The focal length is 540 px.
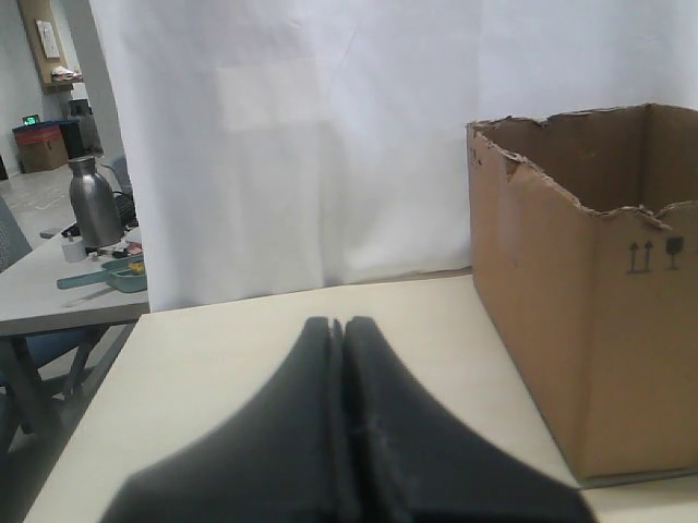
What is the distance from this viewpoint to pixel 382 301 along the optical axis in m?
0.66

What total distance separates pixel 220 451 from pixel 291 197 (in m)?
0.61

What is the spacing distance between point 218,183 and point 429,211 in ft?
0.87

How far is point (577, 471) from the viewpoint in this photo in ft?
1.24

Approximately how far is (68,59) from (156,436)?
4997 mm

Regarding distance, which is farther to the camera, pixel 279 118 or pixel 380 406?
pixel 279 118

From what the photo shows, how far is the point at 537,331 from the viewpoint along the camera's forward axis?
0.42 metres

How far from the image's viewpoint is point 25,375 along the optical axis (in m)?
1.04

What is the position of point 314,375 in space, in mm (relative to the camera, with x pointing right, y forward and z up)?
(-5, 90, -23)

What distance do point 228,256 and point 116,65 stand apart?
0.25 m

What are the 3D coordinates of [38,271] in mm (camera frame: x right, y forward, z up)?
(-589, 1036, -66)

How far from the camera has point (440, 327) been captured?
583 mm

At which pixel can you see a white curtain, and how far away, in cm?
[327,142], 64.1 cm

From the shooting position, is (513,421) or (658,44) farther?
(658,44)

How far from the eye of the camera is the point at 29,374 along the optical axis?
105.4cm

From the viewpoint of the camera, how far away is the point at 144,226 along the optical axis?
2.159 feet

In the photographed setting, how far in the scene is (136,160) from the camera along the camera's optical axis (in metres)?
0.63

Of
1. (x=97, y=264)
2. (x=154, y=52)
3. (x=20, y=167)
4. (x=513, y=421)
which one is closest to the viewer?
(x=513, y=421)
